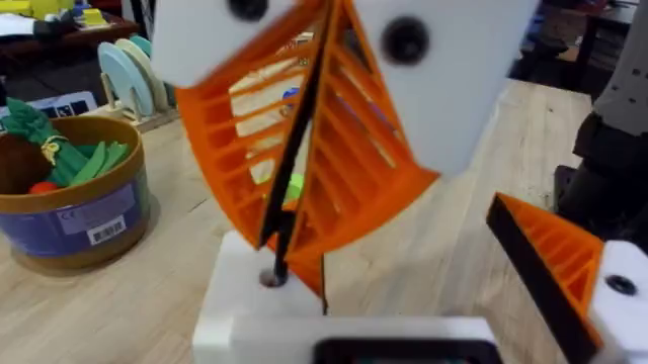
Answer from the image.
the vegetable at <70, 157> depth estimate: 342mm
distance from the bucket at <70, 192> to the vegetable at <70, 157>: 70mm
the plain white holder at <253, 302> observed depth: 107mm
